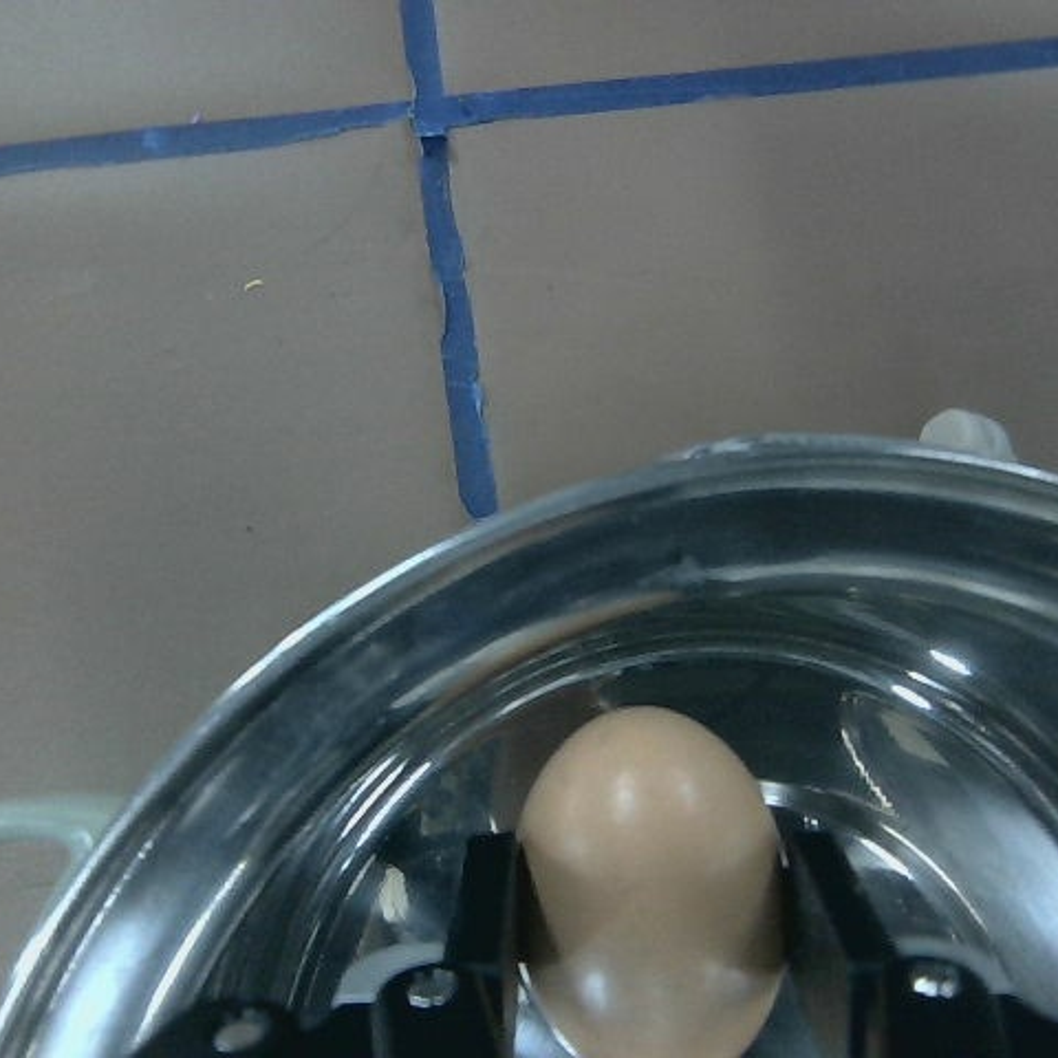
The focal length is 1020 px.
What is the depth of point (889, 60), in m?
0.309
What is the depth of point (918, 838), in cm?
22.3
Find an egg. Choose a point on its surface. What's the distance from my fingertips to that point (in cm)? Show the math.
Where the fingertips would meet: at (649, 899), depth ≈ 16.0 cm
Egg: at (655, 948), depth ≈ 14.5 cm
Forward = object depth − fingertip depth = 14.5 − 16.0 = -1.5 cm
Right of the fingertips ≈ 0.0 cm
Down from the fingertips ≈ 0.2 cm
Distance = √(forward² + right² + down²) = √((-1.5)² + 0.0² + 0.2²) = 1.5 cm
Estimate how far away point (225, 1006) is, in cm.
10.9
